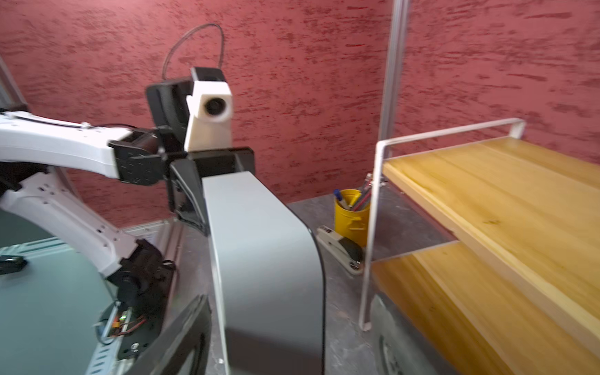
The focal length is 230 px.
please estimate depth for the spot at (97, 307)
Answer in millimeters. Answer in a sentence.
From where the picture was taken, the spot at (97, 307) is about 517 mm away.
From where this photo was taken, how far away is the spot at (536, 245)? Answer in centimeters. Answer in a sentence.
Along the camera's viewing axis, the spot at (536, 245) is 17.8 cm out.
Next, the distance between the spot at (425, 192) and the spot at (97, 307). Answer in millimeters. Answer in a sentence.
The distance separating the spot at (425, 192) and the spot at (97, 307) is roughly 700 mm.
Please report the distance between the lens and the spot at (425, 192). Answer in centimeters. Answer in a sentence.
Along the camera's viewing axis, the spot at (425, 192) is 23.8 cm out.
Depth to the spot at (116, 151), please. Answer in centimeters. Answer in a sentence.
The camera sees the spot at (116, 151) at a depth of 28.9 cm.
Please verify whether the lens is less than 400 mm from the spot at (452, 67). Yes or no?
No.
